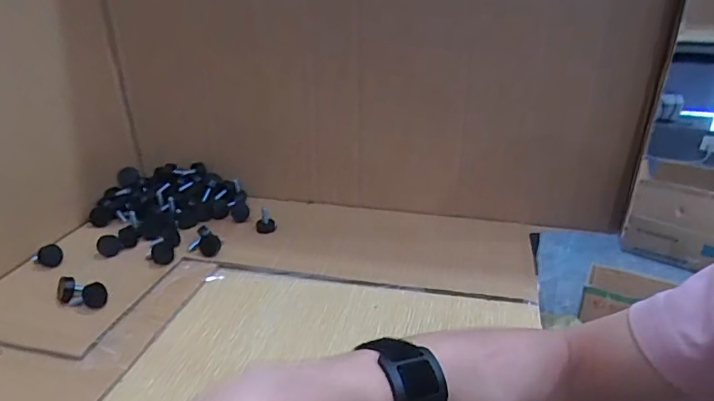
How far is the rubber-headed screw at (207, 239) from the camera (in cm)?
60.5
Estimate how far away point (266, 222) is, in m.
0.636
